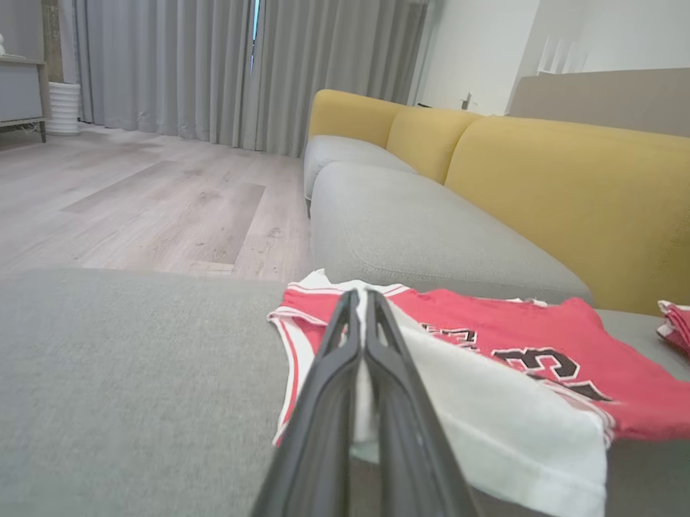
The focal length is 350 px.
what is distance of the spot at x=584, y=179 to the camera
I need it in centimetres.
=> 86
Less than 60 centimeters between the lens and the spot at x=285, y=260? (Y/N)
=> N
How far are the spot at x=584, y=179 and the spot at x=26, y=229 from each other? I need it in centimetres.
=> 173
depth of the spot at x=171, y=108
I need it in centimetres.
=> 329
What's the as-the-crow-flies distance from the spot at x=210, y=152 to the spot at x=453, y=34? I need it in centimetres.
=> 210
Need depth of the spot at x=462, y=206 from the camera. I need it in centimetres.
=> 109
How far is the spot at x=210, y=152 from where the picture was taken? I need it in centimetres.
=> 303
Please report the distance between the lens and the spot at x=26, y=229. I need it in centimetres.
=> 121
